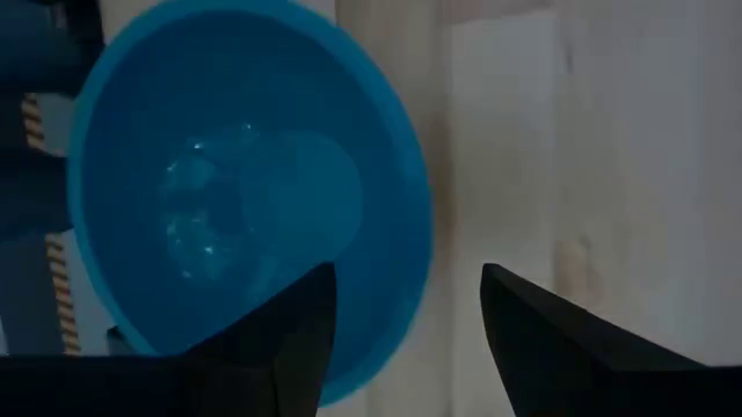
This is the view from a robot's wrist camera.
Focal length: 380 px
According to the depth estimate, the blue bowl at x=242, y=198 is 7 in from the camera.
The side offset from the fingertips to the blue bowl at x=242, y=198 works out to 3 in to the left.
